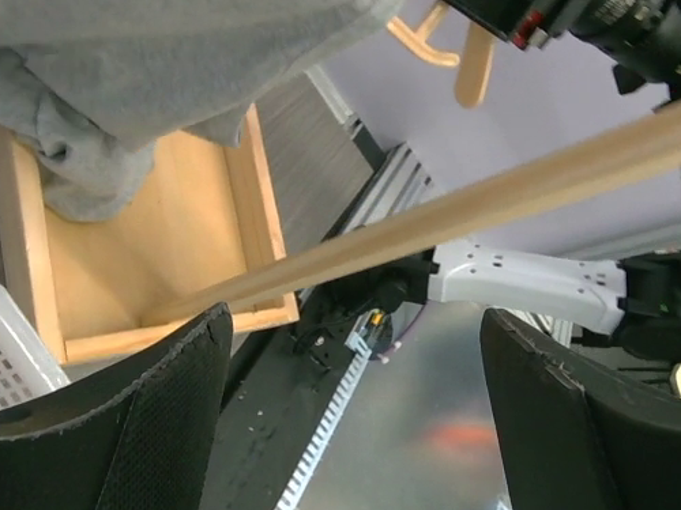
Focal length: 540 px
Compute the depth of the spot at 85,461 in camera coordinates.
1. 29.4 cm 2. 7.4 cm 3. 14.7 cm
2. 7.4 cm
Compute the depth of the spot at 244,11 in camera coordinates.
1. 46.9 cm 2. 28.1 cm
2. 28.1 cm
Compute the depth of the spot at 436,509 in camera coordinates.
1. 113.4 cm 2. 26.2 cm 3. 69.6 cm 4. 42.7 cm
3. 69.6 cm
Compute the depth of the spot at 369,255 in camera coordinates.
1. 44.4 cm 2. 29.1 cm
2. 29.1 cm
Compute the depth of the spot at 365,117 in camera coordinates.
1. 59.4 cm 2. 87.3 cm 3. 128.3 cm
2. 87.3 cm
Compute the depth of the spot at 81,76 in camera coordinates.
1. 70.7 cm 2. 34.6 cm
2. 34.6 cm
